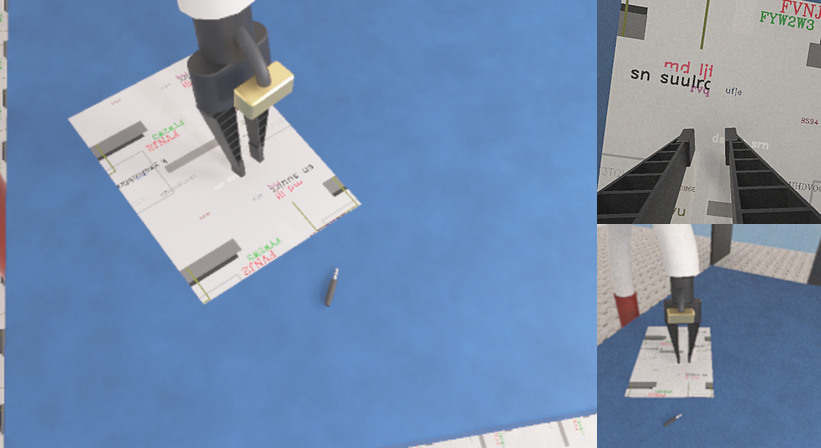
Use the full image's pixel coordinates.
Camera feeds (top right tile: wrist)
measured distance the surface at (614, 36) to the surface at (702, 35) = 63 mm.
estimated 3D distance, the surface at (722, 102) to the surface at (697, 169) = 54 mm.
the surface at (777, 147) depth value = 168 mm.
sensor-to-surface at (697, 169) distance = 173 mm.
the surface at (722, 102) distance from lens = 167 mm.
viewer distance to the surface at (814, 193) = 171 mm.
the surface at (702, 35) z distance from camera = 162 mm.
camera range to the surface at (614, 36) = 165 mm.
